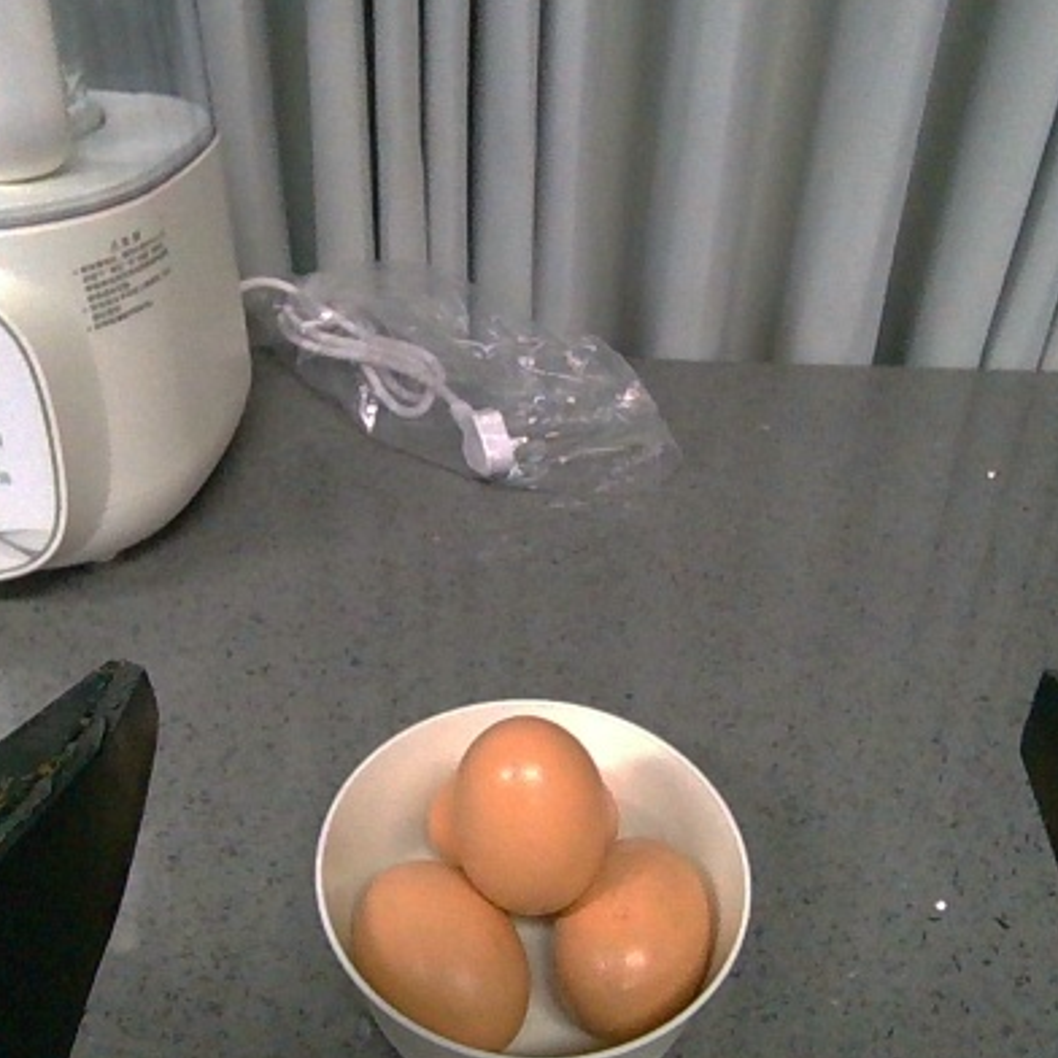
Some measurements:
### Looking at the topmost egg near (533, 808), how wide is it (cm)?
Approximately 4.3 cm

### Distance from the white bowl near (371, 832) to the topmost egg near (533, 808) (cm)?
Approximately 6.3 cm

